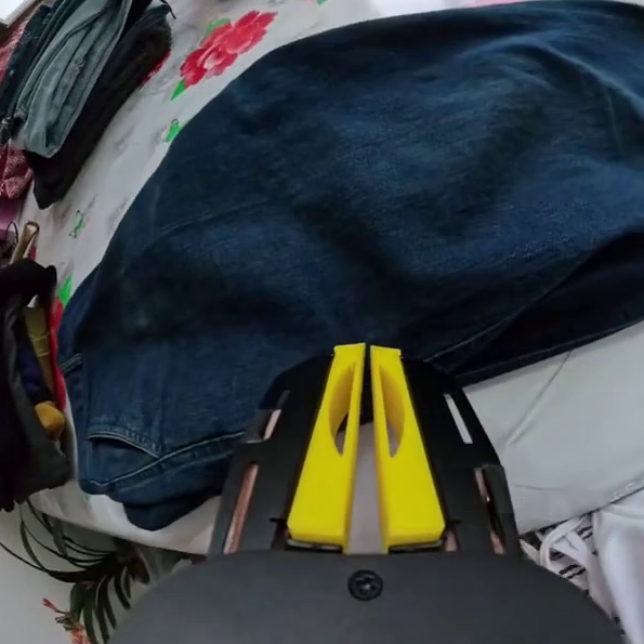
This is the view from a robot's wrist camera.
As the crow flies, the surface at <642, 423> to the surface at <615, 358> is 2.2 inches.
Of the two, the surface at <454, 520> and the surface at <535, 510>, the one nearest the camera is the surface at <454, 520>.
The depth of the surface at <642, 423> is 5.0 inches.
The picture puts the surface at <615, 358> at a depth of 5.6 inches.
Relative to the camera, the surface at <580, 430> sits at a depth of 5.9 inches.
